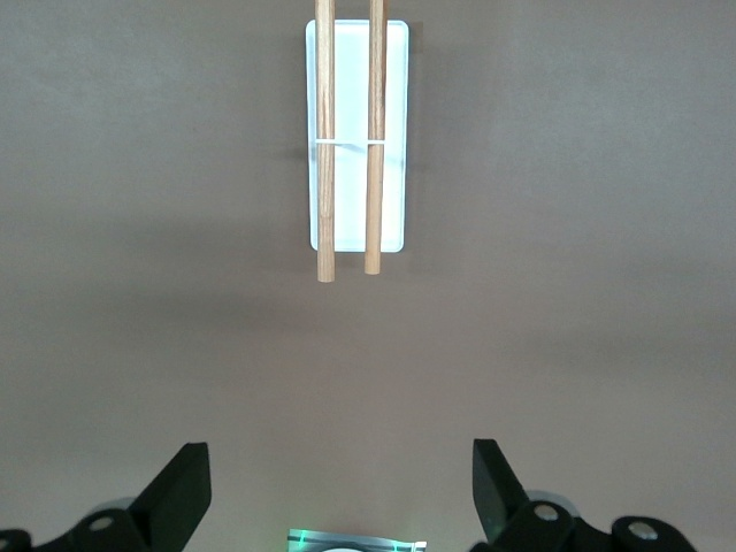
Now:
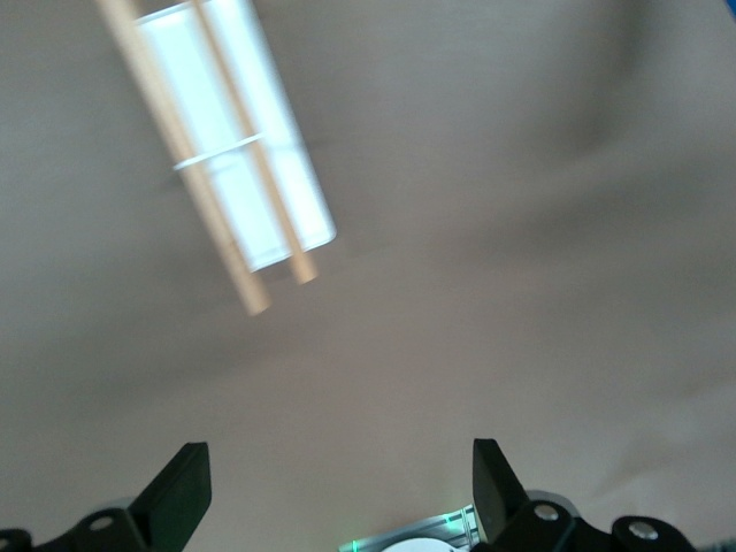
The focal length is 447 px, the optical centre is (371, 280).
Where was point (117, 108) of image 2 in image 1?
[276, 80]
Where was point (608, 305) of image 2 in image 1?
[622, 410]
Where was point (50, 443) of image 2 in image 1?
[100, 325]
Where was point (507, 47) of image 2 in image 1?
[614, 148]
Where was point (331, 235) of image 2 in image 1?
[400, 247]
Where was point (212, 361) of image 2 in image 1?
[257, 313]
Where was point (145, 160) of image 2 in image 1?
[279, 128]
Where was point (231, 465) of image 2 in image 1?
[233, 410]
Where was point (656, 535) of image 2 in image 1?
on the gripper
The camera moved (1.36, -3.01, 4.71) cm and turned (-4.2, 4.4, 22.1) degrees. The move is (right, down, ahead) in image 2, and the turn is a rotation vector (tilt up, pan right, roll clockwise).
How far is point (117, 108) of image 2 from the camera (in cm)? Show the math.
Same point in image 1: (276, 80)
Lens distortion: small
Without the rotation = (276, 80) rotated by (4.2, -4.4, -22.1) degrees = (157, 95)
Parallax in x = 157 - 117 = 40 px
Pixels from centre = 157 - 371 = -214 px
Depth = (focal length * move right - pixels from centre * move ahead) / parallax = (447 * 1.36 - (-214) * 4.71) / 40 = (607.92 - (-1007.94)) / 40 = 1615.86 / 40 = 40.4 cm
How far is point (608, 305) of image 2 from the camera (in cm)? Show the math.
Same point in image 1: (622, 410)
Lens distortion: small
Without the rotation = (622, 410) rotated by (4.2, -4.4, -22.1) degrees = (599, 280)
Parallax in y = 280 - 305 = -25 px
Pixels from centre = 280 - 280 = 0 px
Depth = (focal length * move down - pixels from centre * move ahead) / parallax = (447 * (-3.01) - 0 * 4.71) / (-25) = (-1345.47 - 0) / (-25) = -1345.47 / (-25) = 53.8 cm
